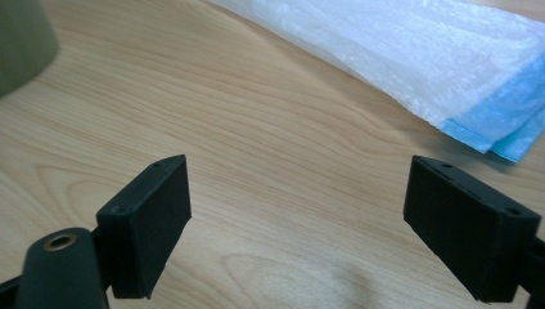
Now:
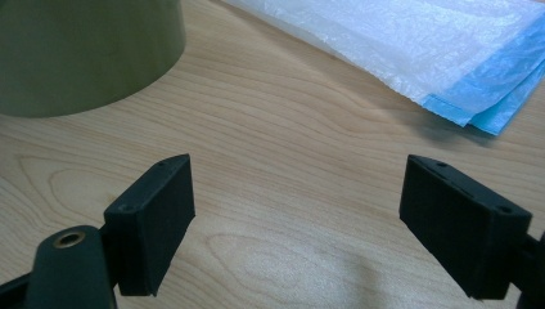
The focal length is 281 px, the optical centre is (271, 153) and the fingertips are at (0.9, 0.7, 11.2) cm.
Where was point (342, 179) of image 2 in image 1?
[360, 202]
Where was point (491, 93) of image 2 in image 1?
[510, 118]
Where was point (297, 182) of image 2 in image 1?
[314, 203]
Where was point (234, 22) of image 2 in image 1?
[251, 37]
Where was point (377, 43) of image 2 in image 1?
[394, 63]
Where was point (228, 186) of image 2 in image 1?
[245, 204]
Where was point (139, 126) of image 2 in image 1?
[156, 140]
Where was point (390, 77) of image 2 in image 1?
[408, 99]
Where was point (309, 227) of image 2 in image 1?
[326, 250]
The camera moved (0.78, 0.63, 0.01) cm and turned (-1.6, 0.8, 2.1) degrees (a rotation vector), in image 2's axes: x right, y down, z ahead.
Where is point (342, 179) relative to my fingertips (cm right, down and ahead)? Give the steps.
Same point in image 1: (360, 202)
Lens distortion: small
Corrected for the turn = (360, 202) rotated by (1.6, -0.8, -2.1) degrees = (357, 191)
Shift in x = 357 − 342 = 15 px
Pixels from centre = 357 − 271 = 86 px
Depth = (focal length × move right − pixels from centre × move ahead) / shift = (281 × 0.78 − 86 × 0.01) / 15 = (219.18 − 0.86) / 15 = 218.32 / 15 = 14.6 cm
Right of the camera = (x − centre x) × depth / focal length = (342 − 271) × 14.6 / 281 = 3.7 cm
Down from the camera = (y − centre y) × depth / focal length = (179 − 153) × 14.6 / 281 = 1.4 cm
Offset = (right, down, depth) − fingertips = (3.7, 1.4, 14.6) − (0.9, 0.7, 11.2) = (2.8, 0.7, 3.4) cm
Is that point where the fingertips would close? no
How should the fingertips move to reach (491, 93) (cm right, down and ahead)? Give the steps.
Same point in image 1: (510, 118)
Lens distortion: small
Corrected for the turn = (510, 118) rotated by (1.6, -0.8, -2.1) degrees = (503, 102)
Shift in x = 503 − 491 = 12 px
Pixels from centre = 503 − 271 = 232 px
Depth = (focal length × move right − pixels from centre × move ahead) / shift = (281 × 0.78 − 232 × 0.01) / 12 = (219.18 − 2.32) / 12 = 216.86 / 12 = 18.1 cm
Right of the camera ≈ 14.4 cm
Down from the camera ≈ -4.0 cm
Offset = (right, down, depth) − fingertips = (14.4, -4.0, 18.1) − (0.9, 0.7, 11.2) = (13.5, -4.7, 6.9) cm
Is that point where the fingertips would close? no
